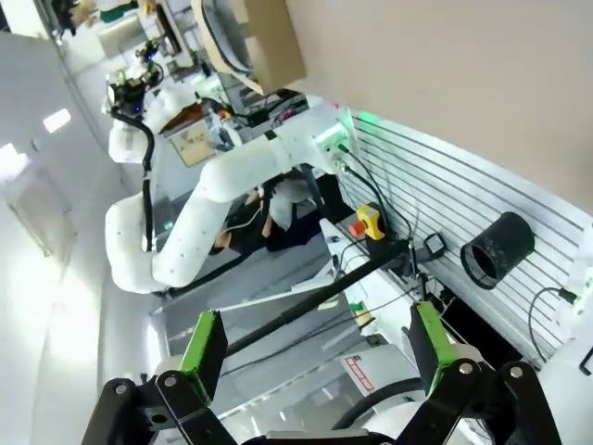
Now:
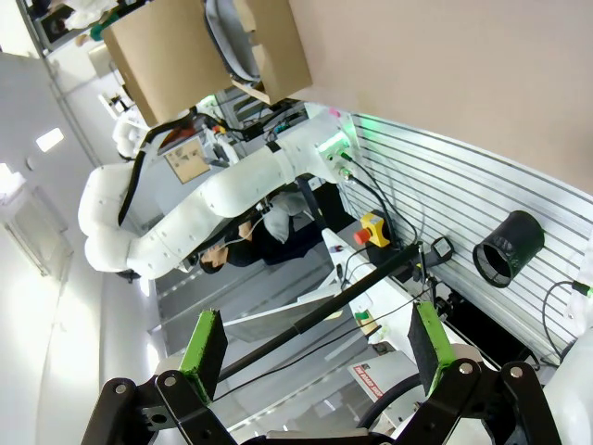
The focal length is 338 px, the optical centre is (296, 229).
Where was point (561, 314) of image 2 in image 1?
[549, 319]
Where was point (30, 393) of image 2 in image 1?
[28, 372]
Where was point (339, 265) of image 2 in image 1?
[335, 256]
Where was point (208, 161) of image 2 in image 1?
[214, 146]
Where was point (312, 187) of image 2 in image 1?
[316, 176]
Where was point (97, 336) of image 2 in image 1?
[98, 317]
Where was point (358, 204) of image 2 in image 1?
[355, 195]
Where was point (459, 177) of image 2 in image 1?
[452, 174]
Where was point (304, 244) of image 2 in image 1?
[306, 232]
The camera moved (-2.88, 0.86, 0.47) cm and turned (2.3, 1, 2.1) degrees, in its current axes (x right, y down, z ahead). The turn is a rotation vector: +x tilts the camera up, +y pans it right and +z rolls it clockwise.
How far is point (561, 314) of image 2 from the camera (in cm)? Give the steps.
In image 1: (549, 319)
Lens distortion: too large to triangulate
Depth by eye ~ 43.8 cm
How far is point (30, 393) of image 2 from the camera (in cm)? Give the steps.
In image 1: (28, 372)
Lens distortion: too large to triangulate
Depth by eye ~ 140.3 cm
